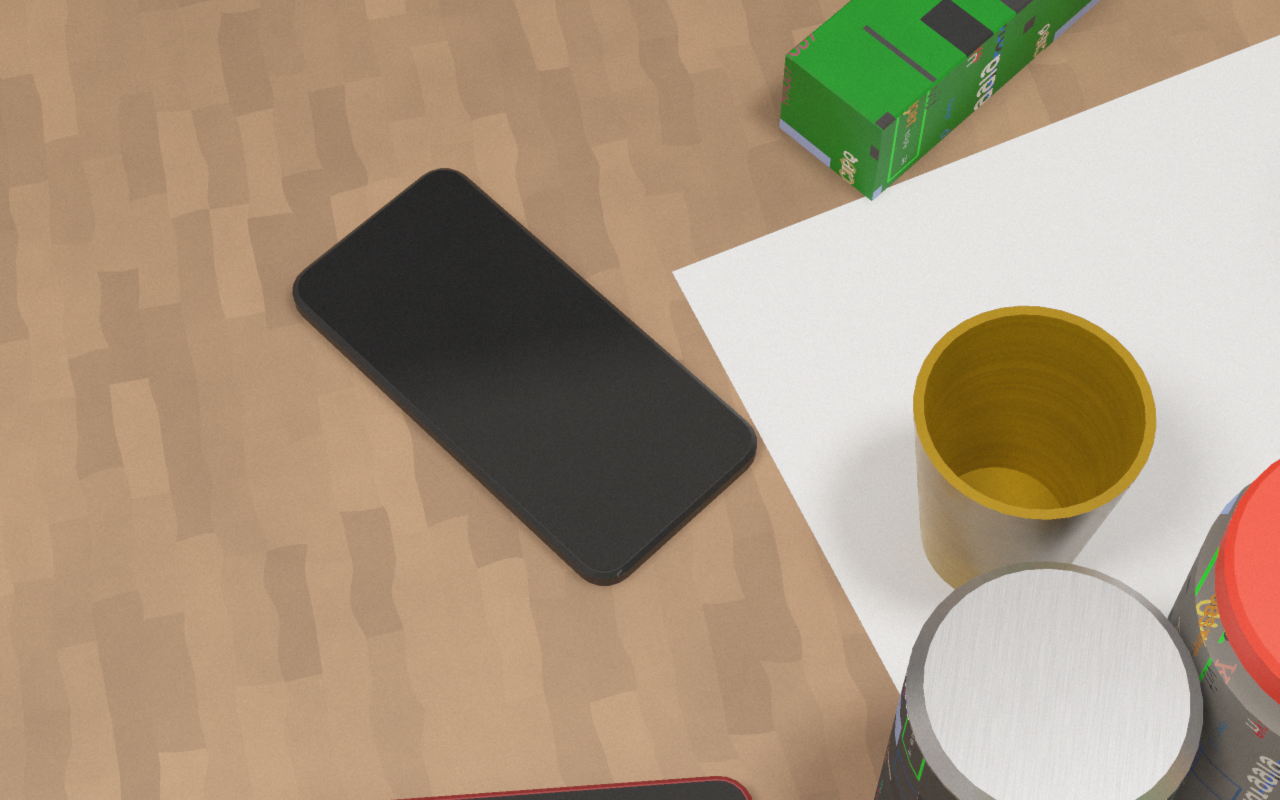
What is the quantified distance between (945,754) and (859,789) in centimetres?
11.5

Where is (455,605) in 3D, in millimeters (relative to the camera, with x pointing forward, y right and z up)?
(727, -56, -62)

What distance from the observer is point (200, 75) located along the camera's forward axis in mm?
821

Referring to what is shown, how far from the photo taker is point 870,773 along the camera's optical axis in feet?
2.300

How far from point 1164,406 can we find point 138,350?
32.7 centimetres

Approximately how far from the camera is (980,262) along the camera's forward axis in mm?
784

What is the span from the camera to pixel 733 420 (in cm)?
74.8

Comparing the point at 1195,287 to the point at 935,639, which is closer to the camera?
the point at 935,639

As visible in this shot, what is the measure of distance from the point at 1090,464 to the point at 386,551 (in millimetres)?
214

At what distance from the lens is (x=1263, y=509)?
1.946ft

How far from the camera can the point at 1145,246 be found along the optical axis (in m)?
0.787

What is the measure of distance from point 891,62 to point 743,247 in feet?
0.251

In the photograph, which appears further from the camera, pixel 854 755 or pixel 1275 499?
pixel 854 755

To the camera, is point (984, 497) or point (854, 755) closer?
point (984, 497)

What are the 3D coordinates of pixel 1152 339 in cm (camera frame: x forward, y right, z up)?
(77.0, 16.4, 1.9)

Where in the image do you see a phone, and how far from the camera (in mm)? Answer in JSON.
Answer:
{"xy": [526, 375], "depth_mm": 755}

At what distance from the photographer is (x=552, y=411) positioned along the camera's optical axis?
74.9 cm

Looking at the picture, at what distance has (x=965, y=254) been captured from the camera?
0.786 metres
